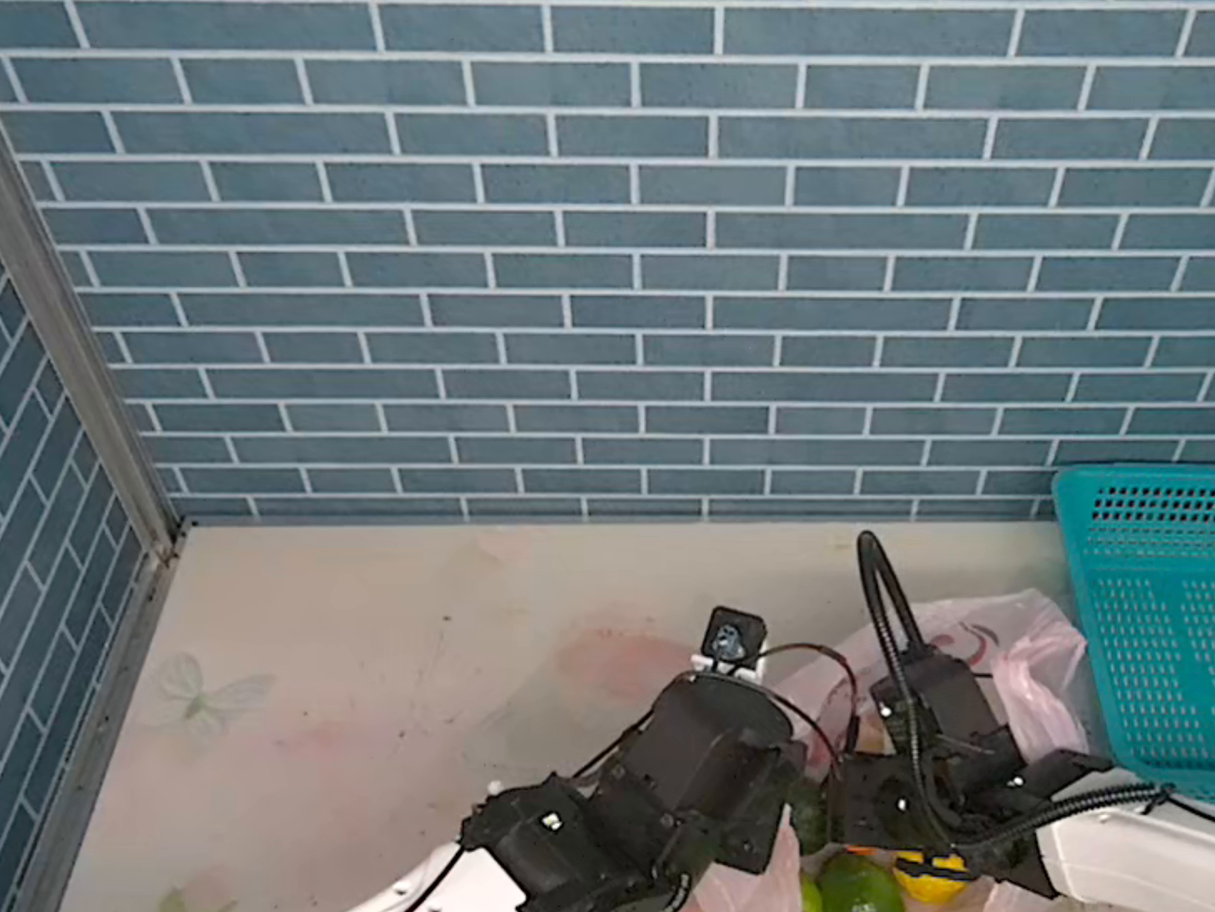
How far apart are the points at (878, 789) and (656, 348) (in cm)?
47.6
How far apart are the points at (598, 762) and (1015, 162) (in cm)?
64.3
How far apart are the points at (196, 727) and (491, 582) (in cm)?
30.1
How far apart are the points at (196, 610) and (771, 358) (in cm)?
59.9
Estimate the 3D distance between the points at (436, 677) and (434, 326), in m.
0.32
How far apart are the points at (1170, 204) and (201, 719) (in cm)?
93.9
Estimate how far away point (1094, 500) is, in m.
1.16
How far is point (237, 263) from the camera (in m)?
1.05
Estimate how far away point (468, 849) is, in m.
0.55
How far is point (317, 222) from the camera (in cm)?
102.0
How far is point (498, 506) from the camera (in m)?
1.28
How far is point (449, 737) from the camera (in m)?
1.08
